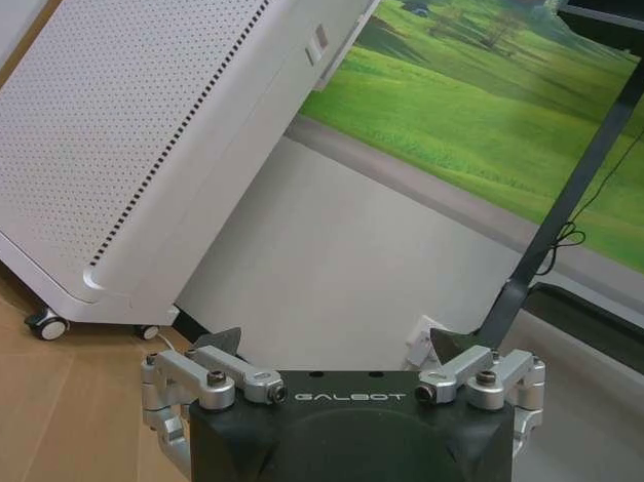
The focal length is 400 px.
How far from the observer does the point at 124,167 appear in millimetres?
788

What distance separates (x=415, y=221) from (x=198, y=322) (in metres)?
0.706

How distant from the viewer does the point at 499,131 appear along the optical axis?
3.608 feet

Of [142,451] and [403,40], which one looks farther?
[403,40]

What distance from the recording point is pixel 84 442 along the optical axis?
583 millimetres

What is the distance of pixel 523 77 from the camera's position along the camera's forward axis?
1.116m

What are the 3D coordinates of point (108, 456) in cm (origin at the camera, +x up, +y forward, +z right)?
(-32.1, 58.3, -31.6)

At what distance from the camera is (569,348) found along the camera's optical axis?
0.940 m

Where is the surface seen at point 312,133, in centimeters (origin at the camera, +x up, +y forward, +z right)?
(33.3, 125.1, -3.0)

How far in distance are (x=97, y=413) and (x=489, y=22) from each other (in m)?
1.377

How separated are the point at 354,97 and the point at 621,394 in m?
1.028

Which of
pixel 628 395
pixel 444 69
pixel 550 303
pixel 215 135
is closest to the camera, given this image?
pixel 550 303

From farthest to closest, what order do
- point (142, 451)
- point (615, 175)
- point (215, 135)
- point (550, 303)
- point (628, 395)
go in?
point (615, 175), point (628, 395), point (215, 135), point (550, 303), point (142, 451)

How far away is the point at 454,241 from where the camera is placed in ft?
3.496

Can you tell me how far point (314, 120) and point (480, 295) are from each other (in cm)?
70.9

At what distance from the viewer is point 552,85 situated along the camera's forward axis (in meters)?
1.090

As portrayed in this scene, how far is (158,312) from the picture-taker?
982 mm

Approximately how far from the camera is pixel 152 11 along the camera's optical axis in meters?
0.866

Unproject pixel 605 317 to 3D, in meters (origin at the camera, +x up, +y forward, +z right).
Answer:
(-0.128, 0.669, 0.472)

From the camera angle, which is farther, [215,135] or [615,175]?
[615,175]

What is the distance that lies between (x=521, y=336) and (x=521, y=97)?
643 mm

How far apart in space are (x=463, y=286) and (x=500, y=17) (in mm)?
798

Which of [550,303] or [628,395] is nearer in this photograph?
[550,303]
